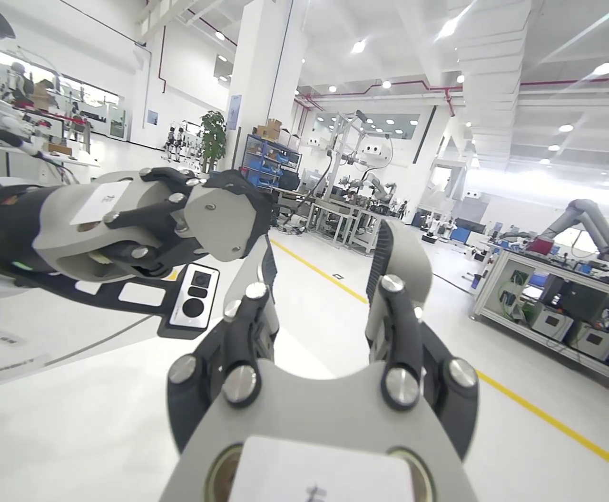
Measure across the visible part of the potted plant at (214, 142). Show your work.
Physical size ~ 54.1 cm
Endpoints: (202, 142), (225, 142)
Size in pixels = 225 - 202 = 23 px
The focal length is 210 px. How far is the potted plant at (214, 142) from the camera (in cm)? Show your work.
Depth = focal length * physical size / size in pixels = 210 * 54.1 / 23 = 494.0 cm
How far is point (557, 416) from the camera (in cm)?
147.4
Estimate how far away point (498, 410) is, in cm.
139.3
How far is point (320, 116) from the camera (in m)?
6.850
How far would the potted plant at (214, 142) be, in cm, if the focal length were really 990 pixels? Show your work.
Depth = focal length * physical size / size in pixels = 990 * 54.1 / 23 = 2328.7 cm
